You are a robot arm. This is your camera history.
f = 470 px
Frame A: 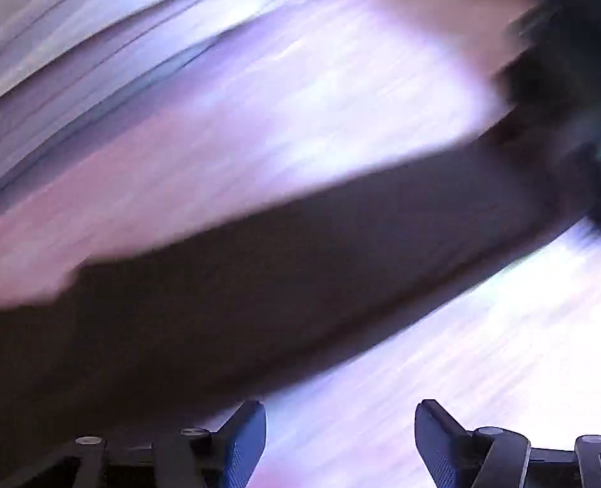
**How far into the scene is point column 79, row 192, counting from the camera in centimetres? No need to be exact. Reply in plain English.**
47 cm or so.

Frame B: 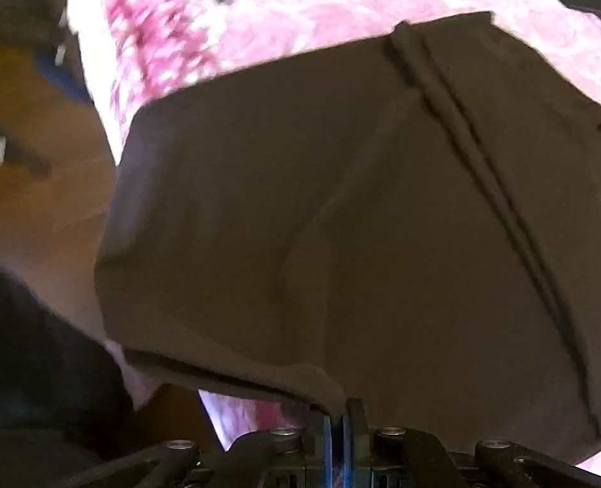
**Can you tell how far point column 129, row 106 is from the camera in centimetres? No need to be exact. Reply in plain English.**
It's 46 cm away.

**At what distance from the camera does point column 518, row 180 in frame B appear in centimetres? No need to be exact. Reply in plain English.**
It's 45 cm away.

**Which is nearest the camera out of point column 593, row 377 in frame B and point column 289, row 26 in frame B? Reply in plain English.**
That's point column 593, row 377 in frame B.

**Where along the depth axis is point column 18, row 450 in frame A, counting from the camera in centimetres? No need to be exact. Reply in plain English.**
27 cm.

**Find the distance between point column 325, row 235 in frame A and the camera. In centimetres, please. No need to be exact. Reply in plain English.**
Close to 34 cm.

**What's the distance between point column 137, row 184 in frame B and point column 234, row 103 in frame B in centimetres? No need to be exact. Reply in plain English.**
About 12 cm, straight-line.

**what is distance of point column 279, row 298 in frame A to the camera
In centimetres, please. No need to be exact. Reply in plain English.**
31 cm, roughly.

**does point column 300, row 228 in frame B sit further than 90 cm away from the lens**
no

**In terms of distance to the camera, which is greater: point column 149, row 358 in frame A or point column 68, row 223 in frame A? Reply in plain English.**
Point column 68, row 223 in frame A, by depth.

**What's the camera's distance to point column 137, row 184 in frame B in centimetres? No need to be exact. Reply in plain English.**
Estimated at 40 cm.

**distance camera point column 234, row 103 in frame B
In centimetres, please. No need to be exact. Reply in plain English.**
Depth: 45 cm.

